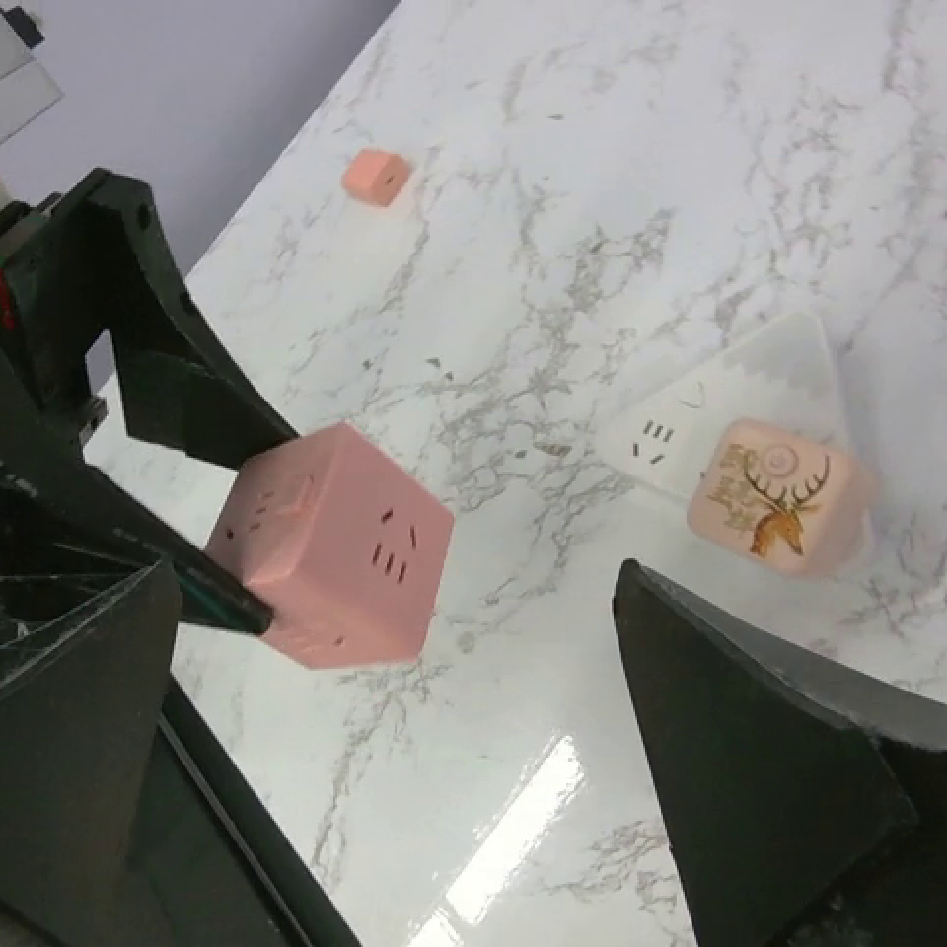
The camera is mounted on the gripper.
From the camera's view, to reach the deer-printed block at pixel (784,498), which way must the pink socket cube at pixel (326,531) travel horizontally? Answer: Right.
Fingers open to 4.6 cm. Is the pink socket cube at pixel (326,531) narrow enough for them? Return a boolean. Answer: False
Quick check: is the deer-printed block at pixel (784,498) narrow enough for fingers that open to 10 cm? Return a boolean. Answer: True
